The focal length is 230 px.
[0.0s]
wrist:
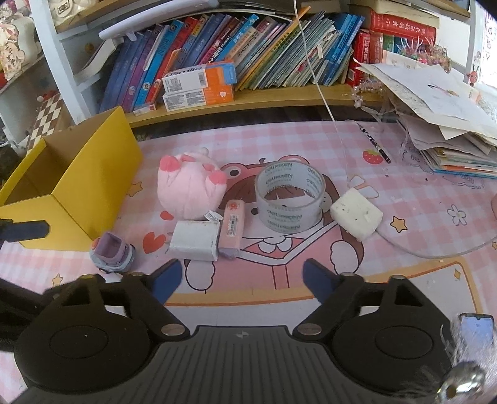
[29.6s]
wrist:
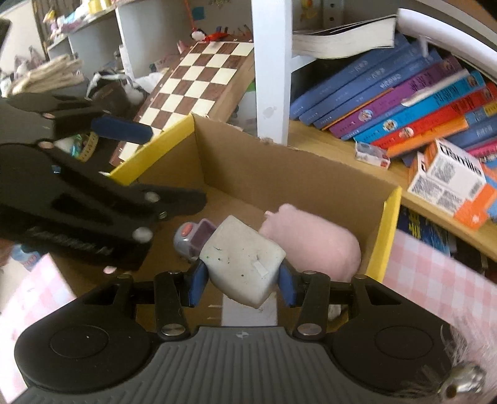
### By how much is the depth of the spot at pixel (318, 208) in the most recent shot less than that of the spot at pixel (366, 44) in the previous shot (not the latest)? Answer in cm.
11.2 cm.

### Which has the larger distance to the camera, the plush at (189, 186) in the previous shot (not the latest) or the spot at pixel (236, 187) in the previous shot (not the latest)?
The spot at pixel (236, 187) in the previous shot (not the latest).

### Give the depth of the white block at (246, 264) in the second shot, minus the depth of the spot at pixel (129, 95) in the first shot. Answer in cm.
-33.3 cm.

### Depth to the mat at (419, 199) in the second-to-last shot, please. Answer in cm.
27.0 cm.

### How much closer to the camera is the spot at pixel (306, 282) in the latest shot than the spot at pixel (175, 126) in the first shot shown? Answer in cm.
41.3 cm.

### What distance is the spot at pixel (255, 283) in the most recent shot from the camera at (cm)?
12.5 cm.

